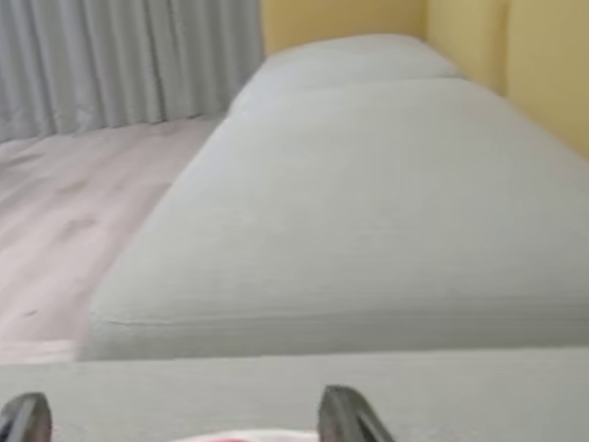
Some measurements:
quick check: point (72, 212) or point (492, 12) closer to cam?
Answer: Point (492, 12).
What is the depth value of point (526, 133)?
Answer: ~0.99 m.
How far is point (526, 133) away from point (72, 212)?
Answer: ~1.55 m.
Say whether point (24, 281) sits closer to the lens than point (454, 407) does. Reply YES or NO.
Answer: NO.
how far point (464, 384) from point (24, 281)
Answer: ~1.45 m.
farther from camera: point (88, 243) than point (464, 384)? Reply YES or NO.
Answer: YES.
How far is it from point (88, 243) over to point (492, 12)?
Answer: ~1.12 m.
